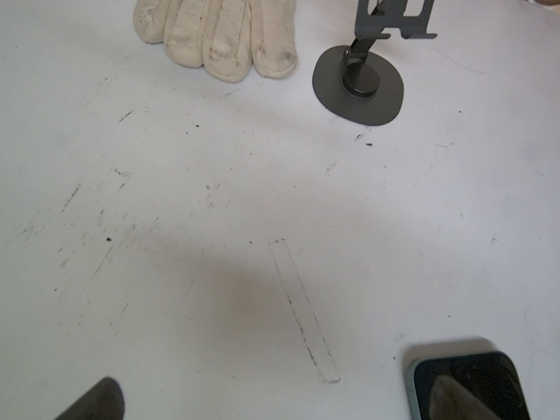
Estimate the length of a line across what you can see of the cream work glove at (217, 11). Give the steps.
Physical size ≈ 13.3 cm
Endpoints: (134, 11), (293, 11)
Size in pixels = 293 - 134 = 159 px
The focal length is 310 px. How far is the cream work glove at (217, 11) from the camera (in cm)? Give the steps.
Depth = focal length × physical size / size in pixels = 310 × 13.3 / 159 = 25.9 cm
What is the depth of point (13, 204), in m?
0.20
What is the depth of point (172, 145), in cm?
22.9
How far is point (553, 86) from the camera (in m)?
0.31
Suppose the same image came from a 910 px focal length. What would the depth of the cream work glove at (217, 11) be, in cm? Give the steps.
Depth = focal length × physical size / size in pixels = 910 × 13.3 / 159 = 76.1 cm
